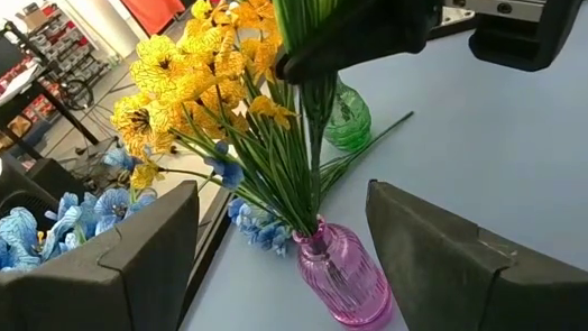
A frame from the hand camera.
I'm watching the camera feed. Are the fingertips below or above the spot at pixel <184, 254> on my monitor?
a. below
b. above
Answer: b
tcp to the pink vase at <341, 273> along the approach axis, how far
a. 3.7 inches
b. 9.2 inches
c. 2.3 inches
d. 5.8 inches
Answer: d
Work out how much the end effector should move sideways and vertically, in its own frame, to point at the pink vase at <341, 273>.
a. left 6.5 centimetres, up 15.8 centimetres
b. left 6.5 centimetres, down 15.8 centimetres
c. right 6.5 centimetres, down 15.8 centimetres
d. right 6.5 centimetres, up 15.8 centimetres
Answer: c
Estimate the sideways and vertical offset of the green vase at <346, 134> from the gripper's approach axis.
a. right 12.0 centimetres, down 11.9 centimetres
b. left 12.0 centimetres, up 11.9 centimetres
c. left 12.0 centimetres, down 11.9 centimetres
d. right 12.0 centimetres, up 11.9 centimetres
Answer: a
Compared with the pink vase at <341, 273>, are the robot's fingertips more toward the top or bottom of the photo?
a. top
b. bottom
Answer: a
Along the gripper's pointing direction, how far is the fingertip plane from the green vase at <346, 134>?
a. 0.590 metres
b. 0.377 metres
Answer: b
